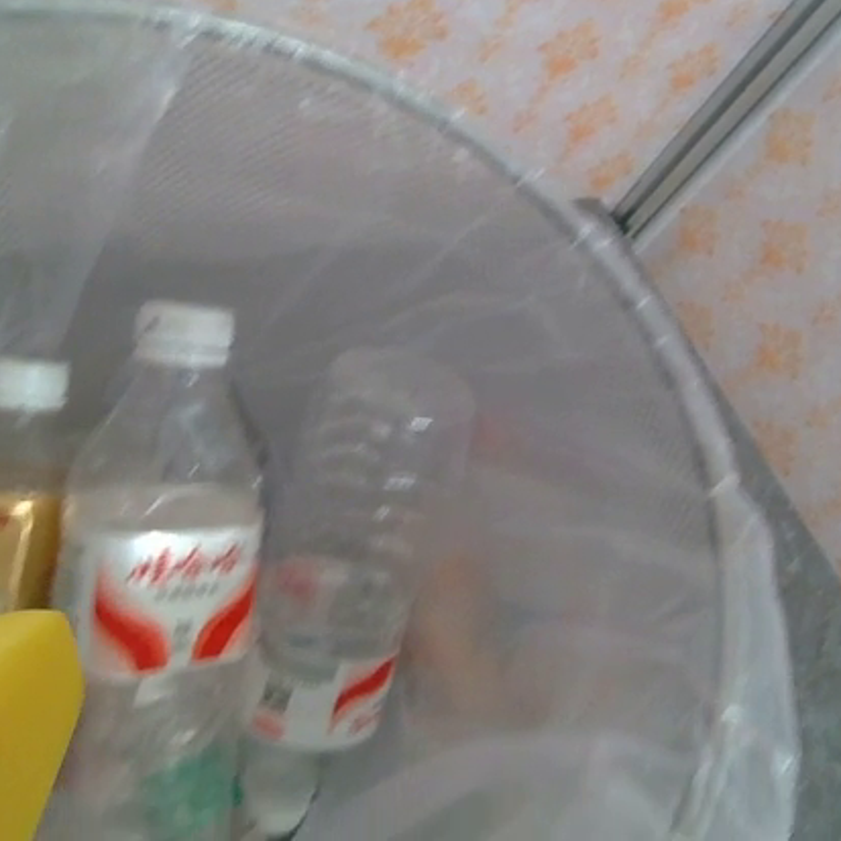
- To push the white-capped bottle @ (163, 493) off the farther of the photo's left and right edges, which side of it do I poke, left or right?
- left
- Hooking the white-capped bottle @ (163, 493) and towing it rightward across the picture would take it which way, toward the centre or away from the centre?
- toward the centre
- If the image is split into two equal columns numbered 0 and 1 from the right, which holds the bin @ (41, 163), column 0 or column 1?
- column 1
